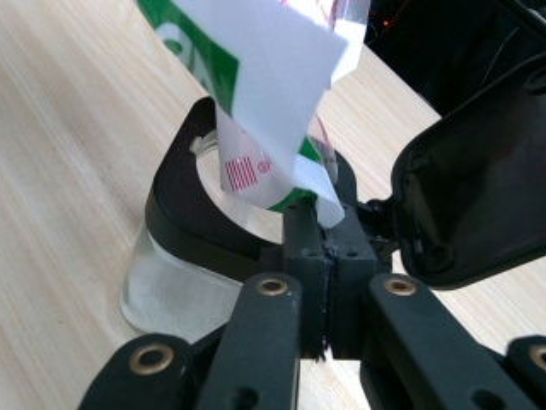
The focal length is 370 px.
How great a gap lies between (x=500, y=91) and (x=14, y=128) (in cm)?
22.6

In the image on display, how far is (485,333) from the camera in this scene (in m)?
0.265

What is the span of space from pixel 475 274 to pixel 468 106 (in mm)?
71

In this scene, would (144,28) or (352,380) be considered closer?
(352,380)

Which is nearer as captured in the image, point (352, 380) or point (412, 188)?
point (412, 188)

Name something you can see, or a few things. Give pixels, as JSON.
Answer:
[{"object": "black ring", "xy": [178, 231]}]

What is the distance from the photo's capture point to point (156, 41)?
0.300 metres

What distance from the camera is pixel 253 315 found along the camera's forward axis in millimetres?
63

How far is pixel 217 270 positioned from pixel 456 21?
187.7 centimetres

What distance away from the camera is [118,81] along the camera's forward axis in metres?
0.253

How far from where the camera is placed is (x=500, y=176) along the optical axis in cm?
11.3

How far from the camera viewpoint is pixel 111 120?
229mm

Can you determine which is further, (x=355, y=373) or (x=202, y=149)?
(x=355, y=373)

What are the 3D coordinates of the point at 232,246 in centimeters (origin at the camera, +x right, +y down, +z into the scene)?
(-1.1, 1.2, 10.8)

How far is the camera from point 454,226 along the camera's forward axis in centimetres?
11.8

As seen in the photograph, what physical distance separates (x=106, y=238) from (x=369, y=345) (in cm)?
14.6

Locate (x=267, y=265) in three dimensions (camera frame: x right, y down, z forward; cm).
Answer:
(-0.1, 1.4, 8.5)

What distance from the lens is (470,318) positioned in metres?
0.267
